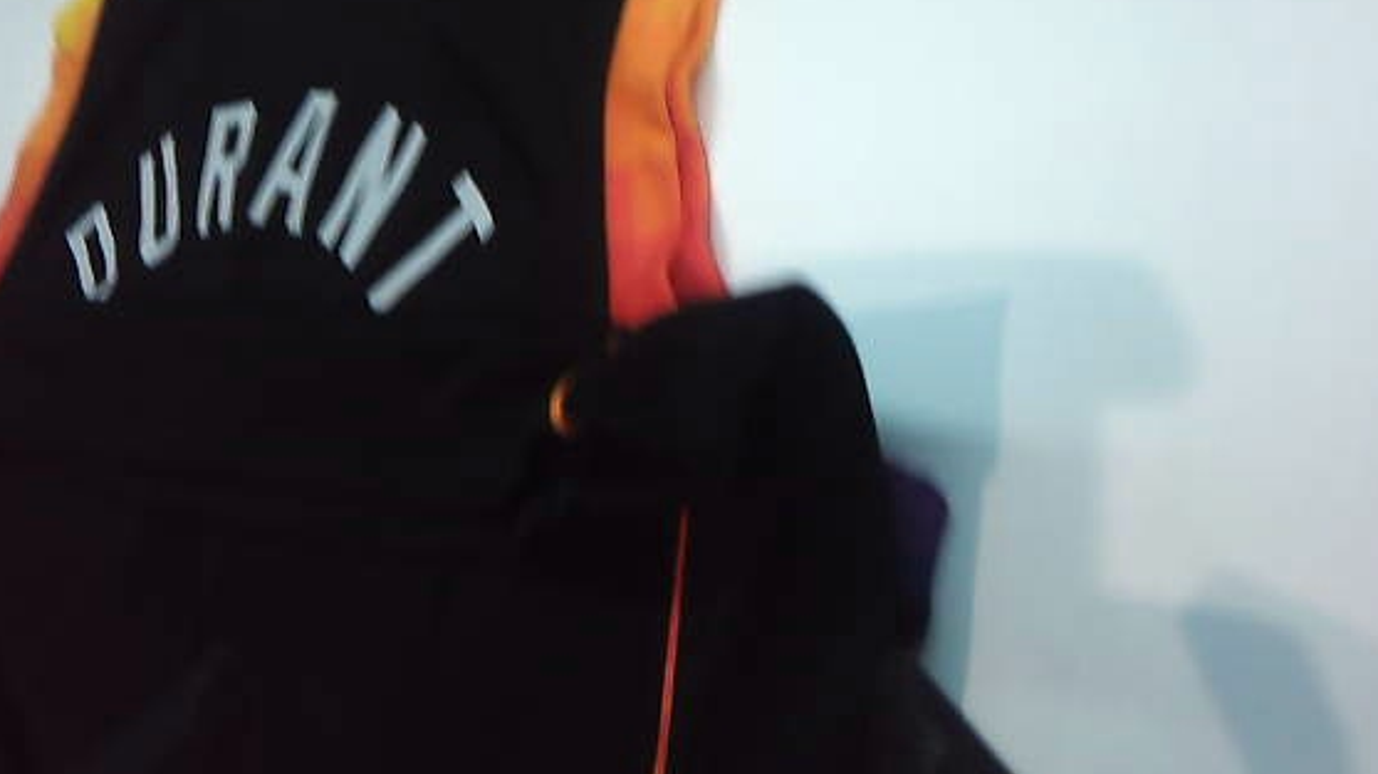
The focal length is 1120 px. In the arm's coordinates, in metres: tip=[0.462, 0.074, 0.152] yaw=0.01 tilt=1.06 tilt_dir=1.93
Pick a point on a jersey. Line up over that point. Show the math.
Jersey: pixel (337, 1)
Going straight down, the gripper lands at: (980, 728)
Gap right in the image ≈ -0.182 m
Gap up in the image ≈ 0.206 m
Image right, in the arm's axes = (cos(yaw), sin(yaw)) = (cos(0.01), sin(0.01)) = (1.000, 0.010)
Image up, in the arm's axes = (-sin(yaw), cos(yaw)) = (-0.010, 1.000)
Move = gap right · image right + gap up · image up = -0.182 · (1.000, 0.010) + 0.206 · (-0.010, 1.000) = (-0.184, 0.204) m
New position = tip + move = (0.462, 0.074) + (-0.184, 0.204) = (0.278, 0.278) m
Length of the move = √((-0.184)² + 0.204²) = 0.275 m
Lined up to begin with (within 0.02 m)? 0.275 ≥ 0.02, so no
